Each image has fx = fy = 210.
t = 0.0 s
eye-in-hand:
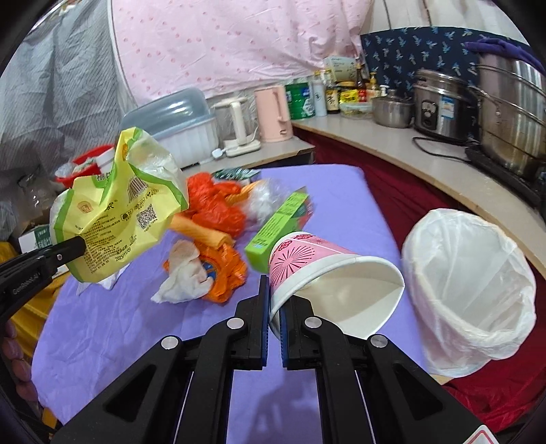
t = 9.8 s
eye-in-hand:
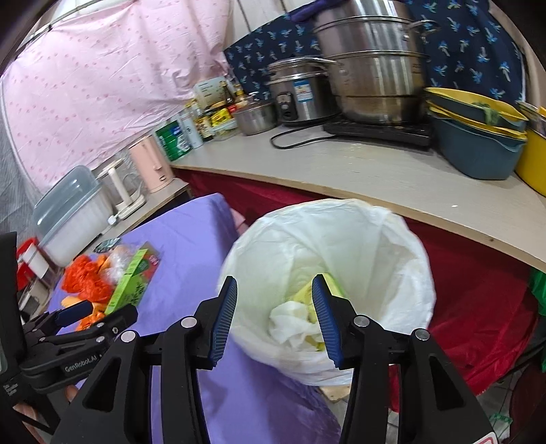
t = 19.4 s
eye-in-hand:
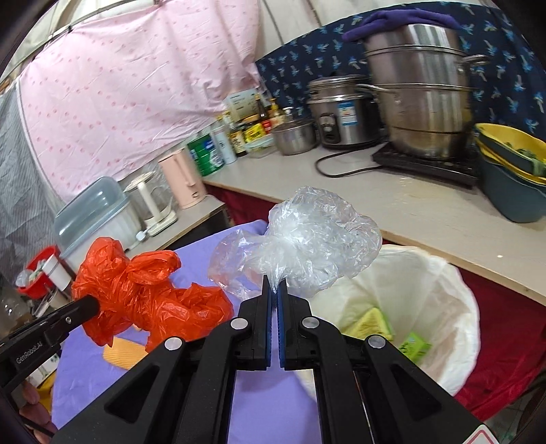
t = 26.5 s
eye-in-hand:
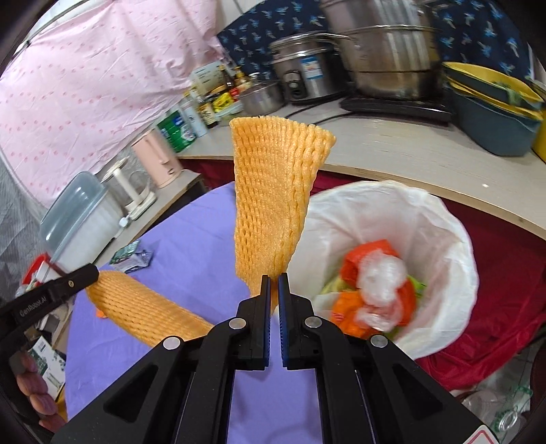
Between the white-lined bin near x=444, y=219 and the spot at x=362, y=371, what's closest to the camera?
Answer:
the spot at x=362, y=371
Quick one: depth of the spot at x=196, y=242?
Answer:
39.6 centimetres
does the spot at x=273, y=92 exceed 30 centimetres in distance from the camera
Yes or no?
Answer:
yes
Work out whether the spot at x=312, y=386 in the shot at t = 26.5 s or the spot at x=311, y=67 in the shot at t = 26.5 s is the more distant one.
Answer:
the spot at x=311, y=67 in the shot at t = 26.5 s
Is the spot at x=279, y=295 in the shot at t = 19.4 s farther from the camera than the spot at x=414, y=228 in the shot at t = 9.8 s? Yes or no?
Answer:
no
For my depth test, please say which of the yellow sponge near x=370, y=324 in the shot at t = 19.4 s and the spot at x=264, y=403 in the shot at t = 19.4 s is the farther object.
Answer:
the yellow sponge near x=370, y=324 in the shot at t = 19.4 s
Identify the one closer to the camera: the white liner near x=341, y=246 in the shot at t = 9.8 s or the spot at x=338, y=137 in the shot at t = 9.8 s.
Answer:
the white liner near x=341, y=246 in the shot at t = 9.8 s
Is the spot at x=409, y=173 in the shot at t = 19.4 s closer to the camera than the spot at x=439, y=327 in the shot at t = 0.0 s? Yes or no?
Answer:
no
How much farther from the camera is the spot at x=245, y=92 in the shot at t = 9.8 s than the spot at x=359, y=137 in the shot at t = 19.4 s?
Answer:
38.1 centimetres
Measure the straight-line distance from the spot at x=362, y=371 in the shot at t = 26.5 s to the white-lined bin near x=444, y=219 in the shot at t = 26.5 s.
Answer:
23.3 centimetres
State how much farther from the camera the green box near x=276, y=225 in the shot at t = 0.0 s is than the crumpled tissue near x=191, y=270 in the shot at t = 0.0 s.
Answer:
4.9 centimetres
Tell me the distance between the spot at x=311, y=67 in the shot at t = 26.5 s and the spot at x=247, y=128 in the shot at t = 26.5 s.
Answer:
59.1 centimetres
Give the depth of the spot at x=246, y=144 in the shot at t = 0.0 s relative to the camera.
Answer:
78.3 centimetres
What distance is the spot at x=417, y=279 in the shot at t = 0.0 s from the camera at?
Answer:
20.4 centimetres
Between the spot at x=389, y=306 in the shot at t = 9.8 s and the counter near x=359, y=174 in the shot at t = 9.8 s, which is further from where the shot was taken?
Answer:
the counter near x=359, y=174 in the shot at t = 9.8 s
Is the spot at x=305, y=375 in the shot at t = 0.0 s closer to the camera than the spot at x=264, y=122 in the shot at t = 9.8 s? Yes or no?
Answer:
yes
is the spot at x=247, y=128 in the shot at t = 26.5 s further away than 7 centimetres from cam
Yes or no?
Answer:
yes
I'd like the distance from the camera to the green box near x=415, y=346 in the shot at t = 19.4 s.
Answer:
24.7 centimetres
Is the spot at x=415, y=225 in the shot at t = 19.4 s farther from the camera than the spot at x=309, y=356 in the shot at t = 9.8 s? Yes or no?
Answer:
yes
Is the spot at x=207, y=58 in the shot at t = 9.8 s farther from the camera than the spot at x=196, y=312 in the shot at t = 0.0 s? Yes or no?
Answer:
yes
